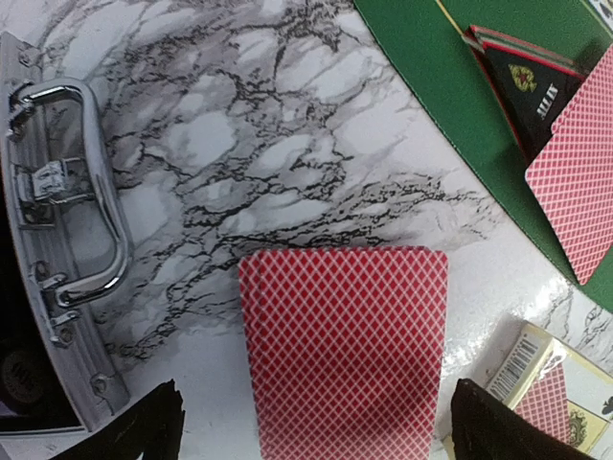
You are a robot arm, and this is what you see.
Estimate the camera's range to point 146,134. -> 0.12 meters
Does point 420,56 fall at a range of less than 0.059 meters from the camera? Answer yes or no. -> No
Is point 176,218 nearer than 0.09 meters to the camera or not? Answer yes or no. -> No
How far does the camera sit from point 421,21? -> 0.11 meters
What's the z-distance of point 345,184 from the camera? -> 0.12 meters
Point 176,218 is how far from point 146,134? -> 0.04 meters
